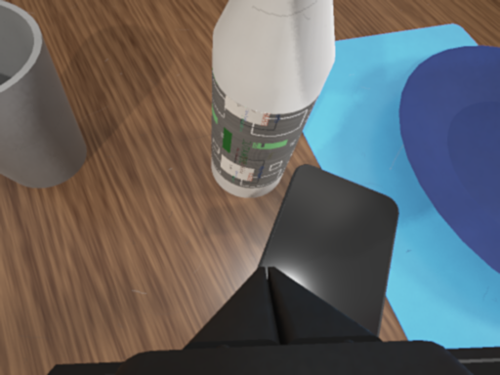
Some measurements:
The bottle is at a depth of 11.1 cm.
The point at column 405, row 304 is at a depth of 18.1 cm.
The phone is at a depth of 18.4 cm.
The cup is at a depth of 13.3 cm.
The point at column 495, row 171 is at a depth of 23.1 cm.
